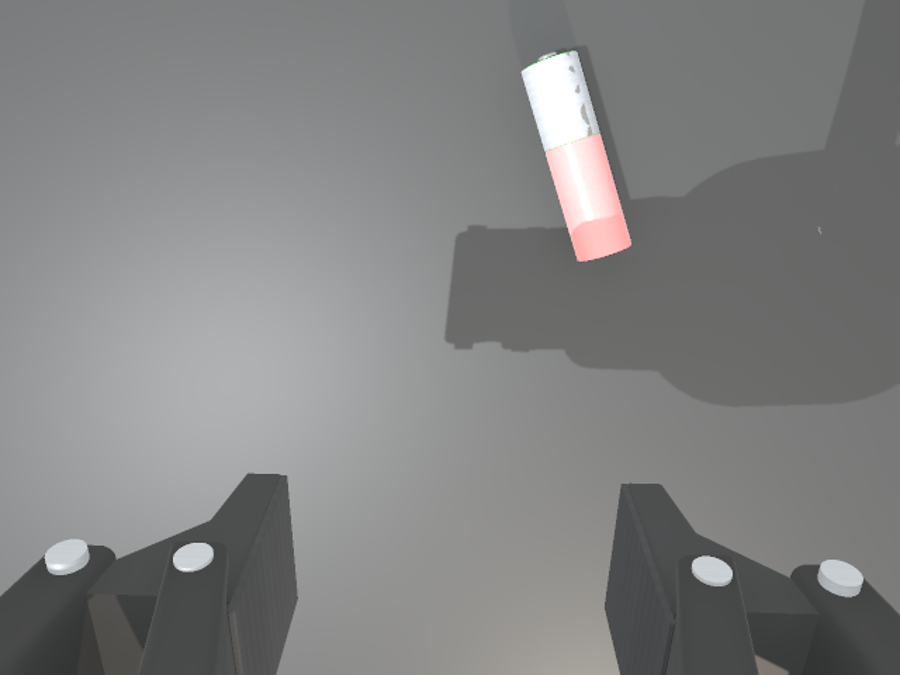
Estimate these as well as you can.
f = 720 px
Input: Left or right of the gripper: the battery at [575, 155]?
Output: right
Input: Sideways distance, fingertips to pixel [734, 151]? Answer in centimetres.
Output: right 7.2cm
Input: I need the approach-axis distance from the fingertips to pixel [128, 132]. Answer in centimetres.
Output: 11.0cm
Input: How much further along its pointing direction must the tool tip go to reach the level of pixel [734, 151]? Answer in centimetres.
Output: 10.5cm
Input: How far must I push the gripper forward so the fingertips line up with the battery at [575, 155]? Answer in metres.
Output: 0.091m
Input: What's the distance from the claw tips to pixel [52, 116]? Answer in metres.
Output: 0.163m
